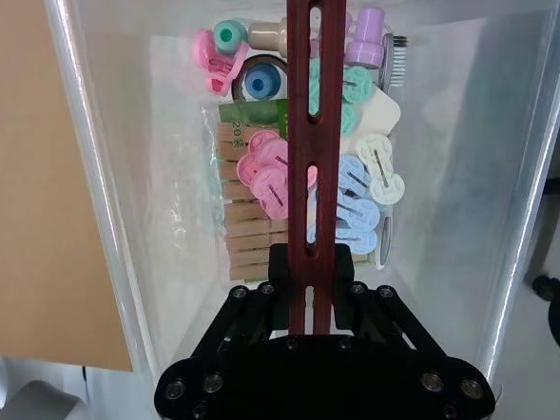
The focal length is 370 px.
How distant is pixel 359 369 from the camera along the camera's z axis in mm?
111

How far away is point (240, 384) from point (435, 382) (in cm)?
5.7

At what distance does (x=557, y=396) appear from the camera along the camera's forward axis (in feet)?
3.743

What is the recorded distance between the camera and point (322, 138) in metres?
0.145

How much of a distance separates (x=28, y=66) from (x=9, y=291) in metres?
0.283

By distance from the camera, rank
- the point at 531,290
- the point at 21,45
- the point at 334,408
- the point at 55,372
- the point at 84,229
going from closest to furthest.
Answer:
the point at 334,408 < the point at 21,45 < the point at 84,229 < the point at 55,372 < the point at 531,290

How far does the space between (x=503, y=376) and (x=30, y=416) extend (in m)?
1.229

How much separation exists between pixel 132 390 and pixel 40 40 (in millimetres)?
693

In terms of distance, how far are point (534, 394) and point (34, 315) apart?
1.375 metres

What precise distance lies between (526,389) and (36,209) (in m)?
1.386

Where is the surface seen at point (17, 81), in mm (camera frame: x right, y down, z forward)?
(-280, -138, 400)

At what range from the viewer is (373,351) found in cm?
11.7

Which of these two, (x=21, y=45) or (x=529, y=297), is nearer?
(x=21, y=45)

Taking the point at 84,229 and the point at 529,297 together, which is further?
the point at 529,297

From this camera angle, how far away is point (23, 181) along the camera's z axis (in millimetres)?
434

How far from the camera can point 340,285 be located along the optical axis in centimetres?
15.6

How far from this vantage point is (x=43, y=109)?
0.409 metres

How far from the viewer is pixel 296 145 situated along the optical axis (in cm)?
14.5

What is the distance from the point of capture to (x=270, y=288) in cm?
15.4

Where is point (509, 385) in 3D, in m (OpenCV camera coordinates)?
(0.715, 0.548, 1.136)

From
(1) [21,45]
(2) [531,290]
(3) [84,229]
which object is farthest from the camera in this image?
(2) [531,290]

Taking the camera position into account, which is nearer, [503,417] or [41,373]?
[41,373]

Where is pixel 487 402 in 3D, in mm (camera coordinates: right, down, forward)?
(58, 53, 101)
